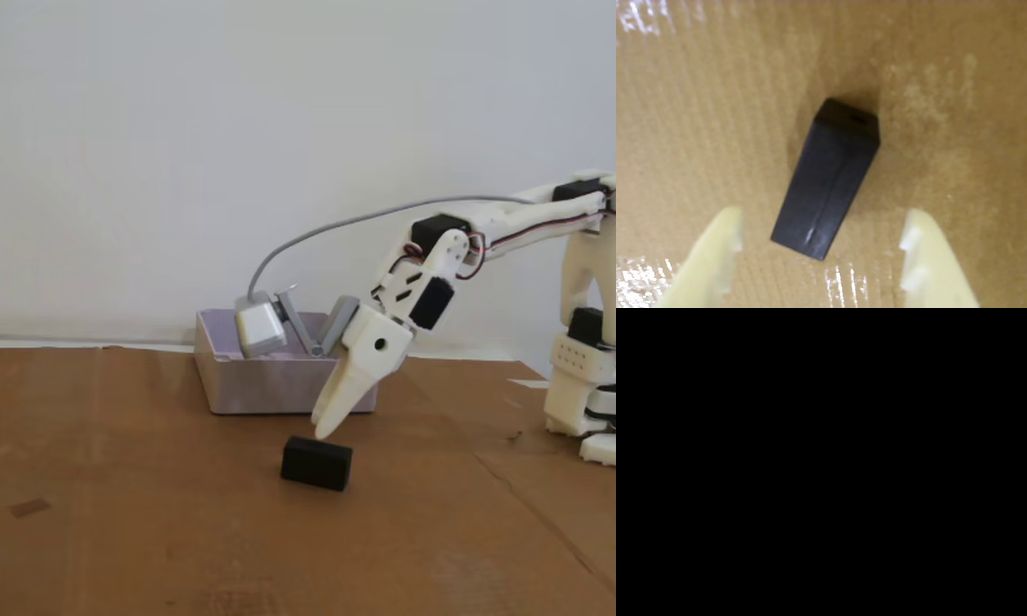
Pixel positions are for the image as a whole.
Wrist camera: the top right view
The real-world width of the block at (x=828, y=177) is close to 1.5 centimeters.
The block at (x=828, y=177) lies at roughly 12.2 centimeters from the camera.
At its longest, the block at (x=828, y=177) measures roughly 3.7 centimeters.
